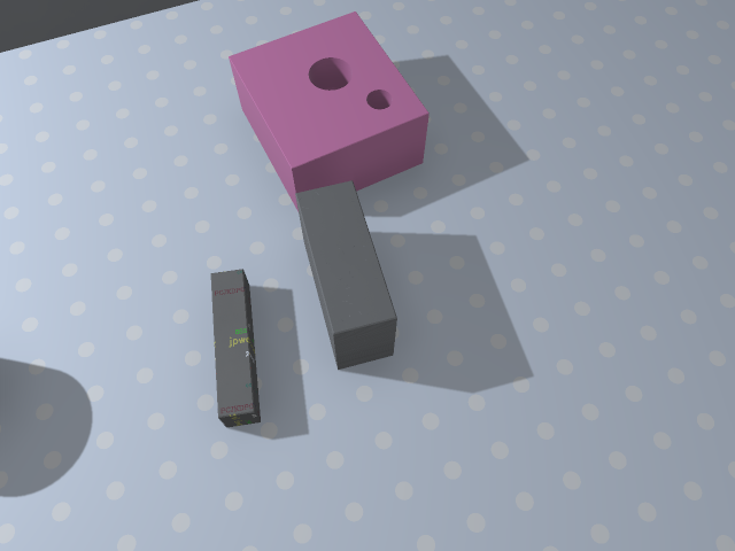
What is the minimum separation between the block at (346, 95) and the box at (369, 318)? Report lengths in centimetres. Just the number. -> 2.8
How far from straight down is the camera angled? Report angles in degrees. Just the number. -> 27
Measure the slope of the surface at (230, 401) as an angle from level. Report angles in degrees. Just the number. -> 0
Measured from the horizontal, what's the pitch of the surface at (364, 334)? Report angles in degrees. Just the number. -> 90
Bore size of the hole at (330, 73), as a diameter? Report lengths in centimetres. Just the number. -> 3.6
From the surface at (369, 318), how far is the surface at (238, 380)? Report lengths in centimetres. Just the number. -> 10.4
